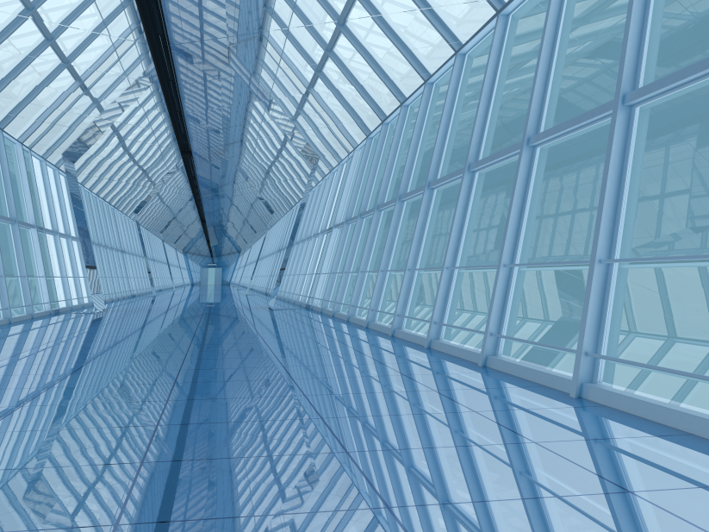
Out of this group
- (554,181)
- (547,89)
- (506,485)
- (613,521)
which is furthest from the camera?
(554,181)

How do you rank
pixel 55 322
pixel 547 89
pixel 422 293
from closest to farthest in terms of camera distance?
pixel 547 89 → pixel 55 322 → pixel 422 293

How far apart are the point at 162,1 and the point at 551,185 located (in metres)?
27.2

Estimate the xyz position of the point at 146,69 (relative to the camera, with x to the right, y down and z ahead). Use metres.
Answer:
(-2.88, -2.60, 9.74)

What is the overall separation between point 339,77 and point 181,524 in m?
9.88

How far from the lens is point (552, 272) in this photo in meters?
31.0

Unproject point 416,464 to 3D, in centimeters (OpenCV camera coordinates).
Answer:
(29, 89, 392)

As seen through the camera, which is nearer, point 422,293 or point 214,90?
point 214,90

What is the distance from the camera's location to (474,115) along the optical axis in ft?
101

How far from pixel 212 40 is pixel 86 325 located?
8341 mm

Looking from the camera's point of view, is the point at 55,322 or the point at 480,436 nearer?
the point at 480,436

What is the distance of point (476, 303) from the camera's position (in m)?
27.0

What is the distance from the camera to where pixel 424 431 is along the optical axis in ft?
15.4

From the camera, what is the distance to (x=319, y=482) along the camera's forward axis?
3.62m

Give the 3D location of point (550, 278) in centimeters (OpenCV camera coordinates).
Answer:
(779, 43, 3078)

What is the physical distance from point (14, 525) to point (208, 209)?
2935cm

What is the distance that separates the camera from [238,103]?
12.5m

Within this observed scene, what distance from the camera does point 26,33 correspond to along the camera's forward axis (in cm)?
898

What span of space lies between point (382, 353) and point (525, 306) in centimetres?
2099

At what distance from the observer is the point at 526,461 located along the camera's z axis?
3.95 metres

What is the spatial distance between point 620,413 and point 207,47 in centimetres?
631

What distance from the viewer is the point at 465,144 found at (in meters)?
29.7

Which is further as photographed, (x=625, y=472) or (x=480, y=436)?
(x=480, y=436)
